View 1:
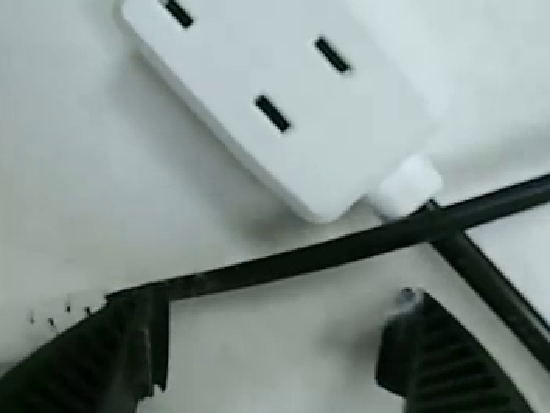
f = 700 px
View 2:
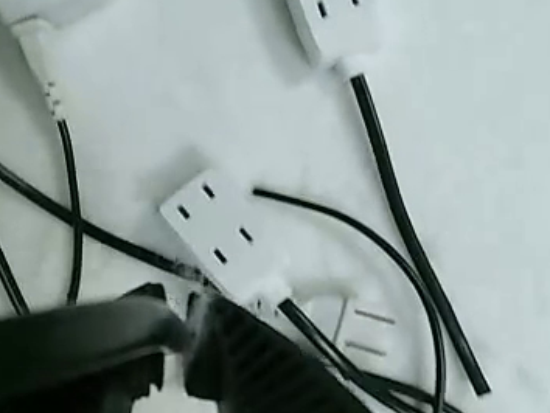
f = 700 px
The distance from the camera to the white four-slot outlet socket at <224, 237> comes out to 257 mm.
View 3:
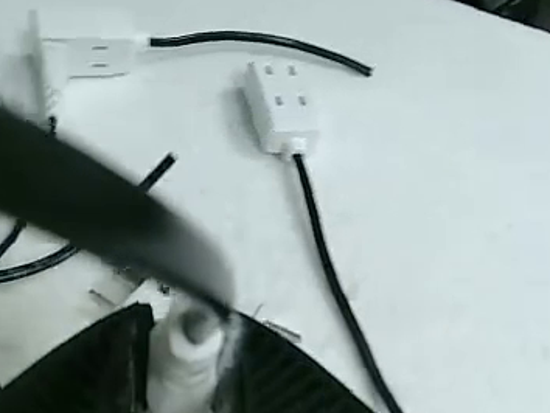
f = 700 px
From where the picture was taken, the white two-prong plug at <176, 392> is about 122 mm away.
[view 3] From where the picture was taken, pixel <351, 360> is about 275 mm away.
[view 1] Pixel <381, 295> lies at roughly 126 mm from the camera.
